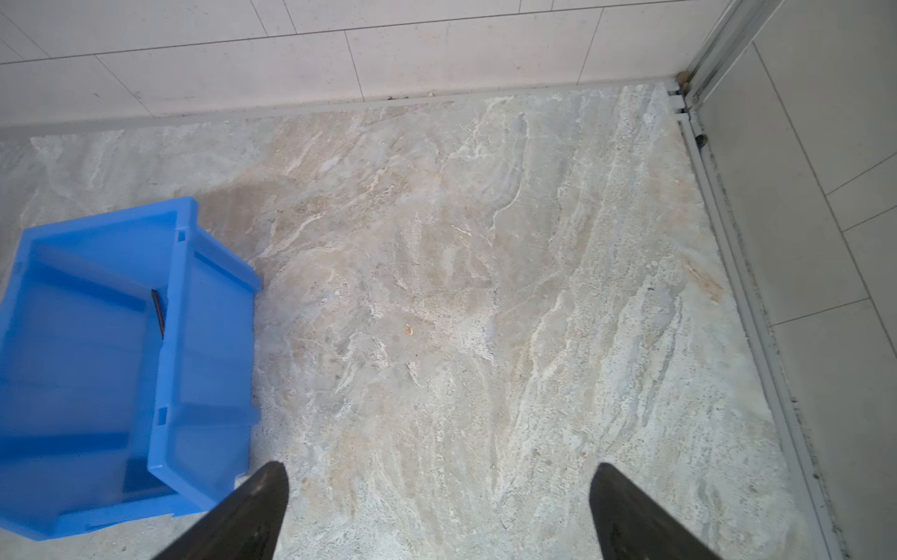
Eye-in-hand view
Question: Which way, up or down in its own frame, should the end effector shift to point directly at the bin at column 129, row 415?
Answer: down

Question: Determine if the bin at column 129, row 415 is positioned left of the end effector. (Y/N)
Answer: Y

